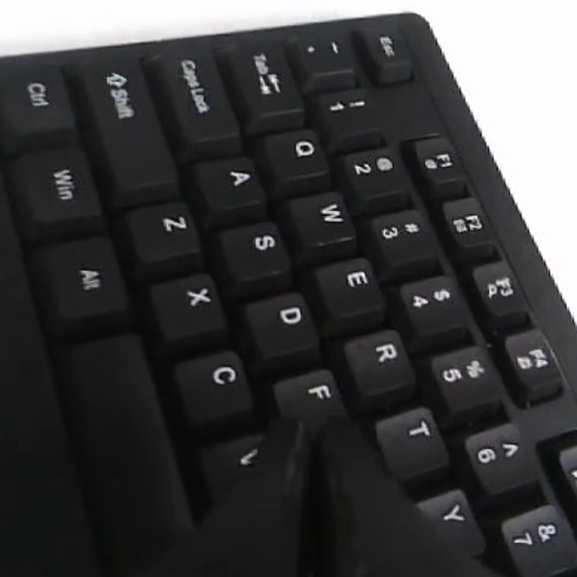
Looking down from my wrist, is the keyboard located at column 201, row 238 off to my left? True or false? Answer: true
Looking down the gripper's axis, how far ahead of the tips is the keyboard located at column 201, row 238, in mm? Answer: approximately 67 mm
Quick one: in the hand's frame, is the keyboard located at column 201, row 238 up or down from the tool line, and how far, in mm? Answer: up: 27 mm
